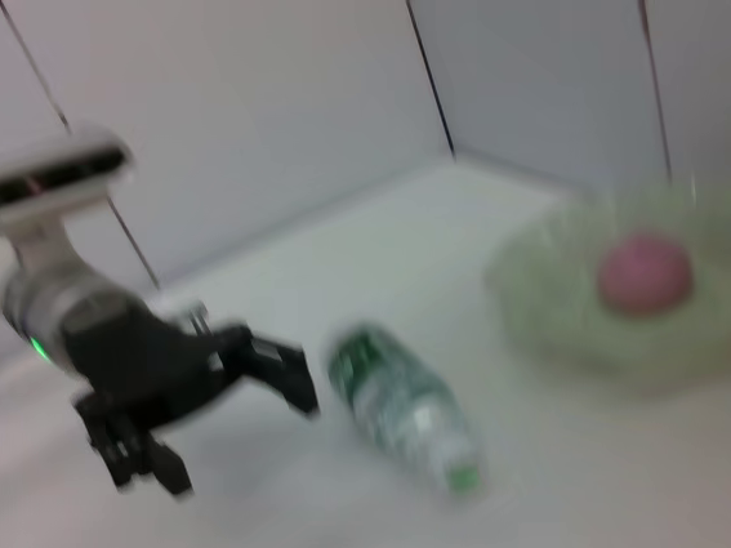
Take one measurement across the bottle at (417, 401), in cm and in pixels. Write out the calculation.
Actual size ≈ 5.6 cm
Edges: (379, 445), (439, 377)
Size in pixels = √((439 − 379)² + (445 − 377)²) = 91 px
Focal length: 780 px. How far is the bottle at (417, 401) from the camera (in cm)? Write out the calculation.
Depth = focal length × actual size ÷ size in pixels = 780 × 5.6 ÷ 91 = 48.0 cm
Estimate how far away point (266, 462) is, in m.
0.54
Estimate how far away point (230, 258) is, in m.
0.89
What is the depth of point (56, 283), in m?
0.45
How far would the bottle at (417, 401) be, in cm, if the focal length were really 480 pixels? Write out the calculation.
Depth = focal length × actual size ÷ size in pixels = 480 × 5.6 ÷ 91 = 29.5 cm
